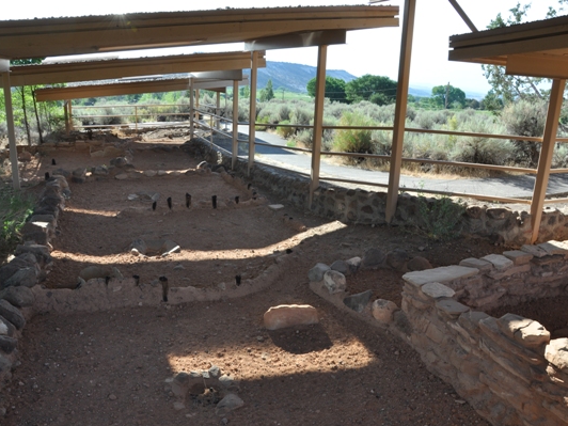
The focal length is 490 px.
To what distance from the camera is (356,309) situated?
4.81 metres

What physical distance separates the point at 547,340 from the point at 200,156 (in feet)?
42.8

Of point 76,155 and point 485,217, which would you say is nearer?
point 485,217

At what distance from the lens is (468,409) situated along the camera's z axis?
355 cm

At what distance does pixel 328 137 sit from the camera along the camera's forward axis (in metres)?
16.7

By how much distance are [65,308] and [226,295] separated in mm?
1612

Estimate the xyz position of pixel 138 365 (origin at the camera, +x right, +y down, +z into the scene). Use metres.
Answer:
(-1.20, 1.26, 4.02)

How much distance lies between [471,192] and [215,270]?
474 centimetres

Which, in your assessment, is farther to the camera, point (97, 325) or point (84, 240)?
point (84, 240)

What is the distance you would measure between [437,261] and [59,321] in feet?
13.4

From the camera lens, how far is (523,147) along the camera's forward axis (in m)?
12.9

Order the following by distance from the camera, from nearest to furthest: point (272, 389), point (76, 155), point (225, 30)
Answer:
point (272, 389) → point (225, 30) → point (76, 155)

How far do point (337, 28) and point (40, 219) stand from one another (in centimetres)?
500

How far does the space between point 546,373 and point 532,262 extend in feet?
6.95

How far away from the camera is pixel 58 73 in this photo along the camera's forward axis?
384 inches

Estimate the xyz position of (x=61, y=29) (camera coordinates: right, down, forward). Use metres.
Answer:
(-2.13, -1.75, 4.64)

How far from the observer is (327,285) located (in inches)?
204

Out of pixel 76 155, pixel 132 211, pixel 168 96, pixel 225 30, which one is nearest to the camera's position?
pixel 225 30

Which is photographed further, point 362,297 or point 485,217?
point 485,217

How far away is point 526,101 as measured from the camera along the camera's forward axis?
15142mm

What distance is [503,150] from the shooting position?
12.4m

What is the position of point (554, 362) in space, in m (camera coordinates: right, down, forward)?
(1.63, 0.90, 2.95)

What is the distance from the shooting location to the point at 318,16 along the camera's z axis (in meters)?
6.70
